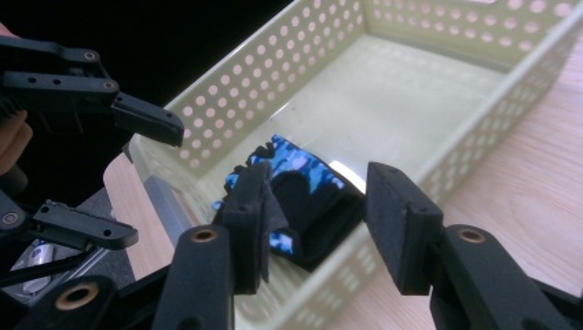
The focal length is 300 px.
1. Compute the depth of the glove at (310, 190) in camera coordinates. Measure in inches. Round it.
Somewhere near 9 inches.
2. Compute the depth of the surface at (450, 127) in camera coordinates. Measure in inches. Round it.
Somewhere near 9 inches.
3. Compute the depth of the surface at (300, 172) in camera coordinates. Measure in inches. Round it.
Somewhere near 10 inches.
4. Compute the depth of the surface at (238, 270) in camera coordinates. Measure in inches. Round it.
Somewhere near 3 inches.
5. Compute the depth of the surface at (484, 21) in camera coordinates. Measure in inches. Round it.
Somewhere near 10 inches.
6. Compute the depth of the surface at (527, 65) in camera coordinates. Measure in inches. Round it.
Somewhere near 6 inches.
